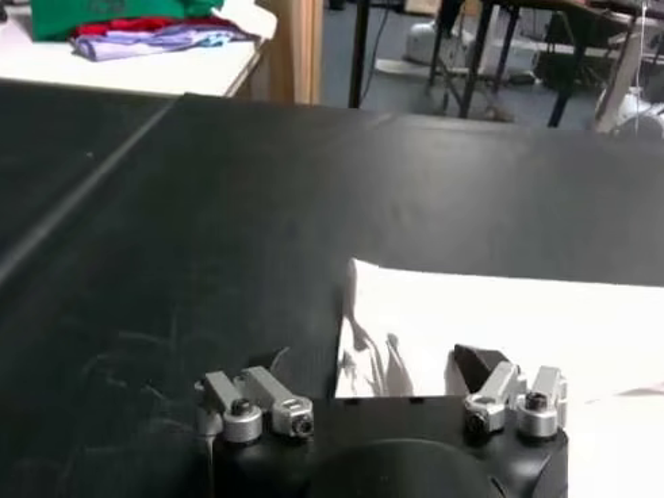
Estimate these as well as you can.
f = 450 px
How far does the cloth seen at (574, 338) lie from the point of view of this shot? Answer: 266 mm
The spot at (19, 163) or the spot at (172, 417), farther from camera? Answer: The spot at (19, 163)
depth of the spot at (542, 184) Answer: 414 mm
how much farther is the spot at (10, 161) compared to the spot at (252, 290) Answer: 109 mm
What distance separates the spot at (116, 454) from the camera? Answer: 199 mm
Please determine how far apart the cloth seen at (574, 338) and the spot at (116, 454) are. Answer: 256 mm
Not the pixel distance, the real one: how far is the spot at (252, 290) from the spot at (19, 163)? Answer: 261 mm
